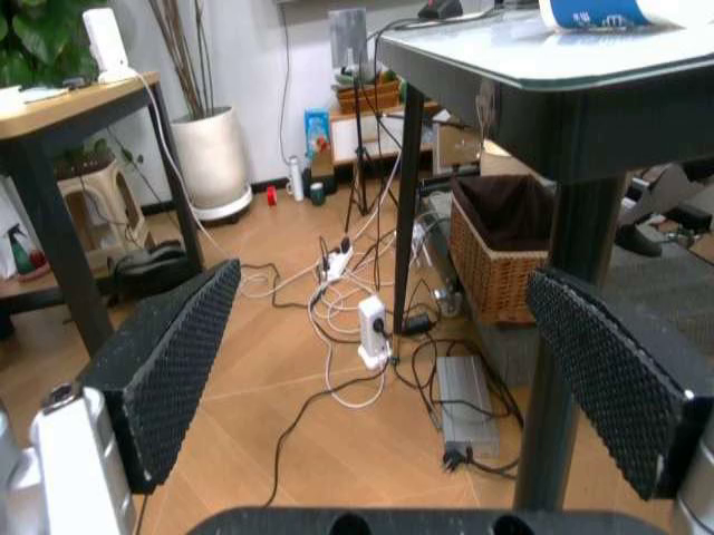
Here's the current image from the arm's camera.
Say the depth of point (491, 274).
101.2 centimeters

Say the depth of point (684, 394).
6.8 centimeters

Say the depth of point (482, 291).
106.2 centimeters

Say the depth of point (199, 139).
206.0 centimeters

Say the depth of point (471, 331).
128.4 centimeters

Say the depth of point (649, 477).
7.6 centimeters

